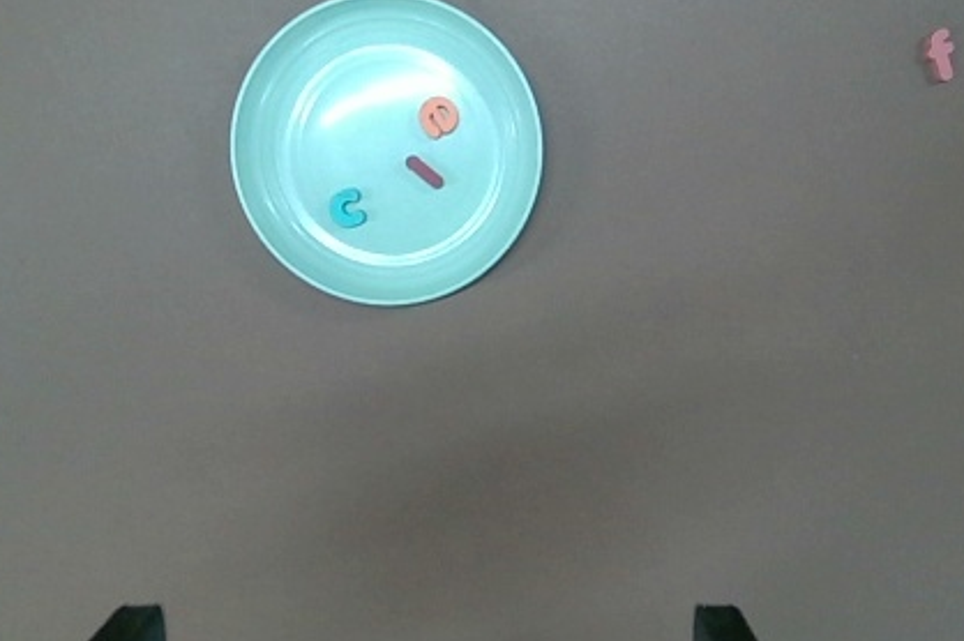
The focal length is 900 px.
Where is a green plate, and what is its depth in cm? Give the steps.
Location: (300, 95)
Opposite edges: (231, 148), (543, 148)
Apparent size = 543 - 231 = 312 px
Real size ≈ 19.8 cm
Distance from the camera = focal length * real size / apparent size = 900 * 19.8 / 312 = 57.1 cm
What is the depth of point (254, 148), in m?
0.572
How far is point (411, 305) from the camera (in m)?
0.604
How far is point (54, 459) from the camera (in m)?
0.615
